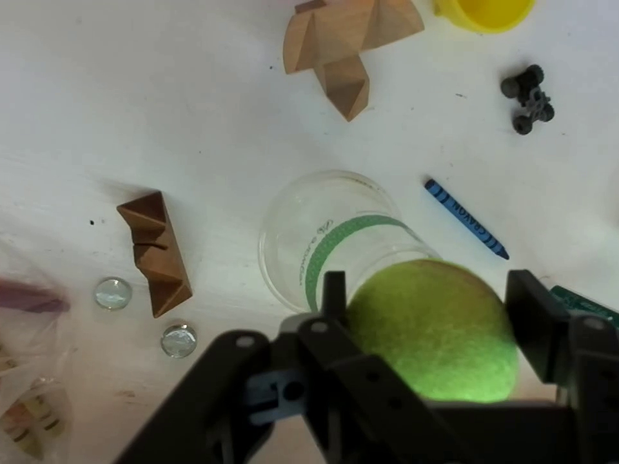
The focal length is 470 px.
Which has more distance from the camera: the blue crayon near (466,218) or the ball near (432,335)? the blue crayon
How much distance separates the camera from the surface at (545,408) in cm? around 9.2 cm
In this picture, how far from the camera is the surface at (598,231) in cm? around 34.0 cm
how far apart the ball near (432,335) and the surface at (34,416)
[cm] around 24.0 cm
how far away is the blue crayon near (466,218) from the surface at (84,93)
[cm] around 23.2 cm
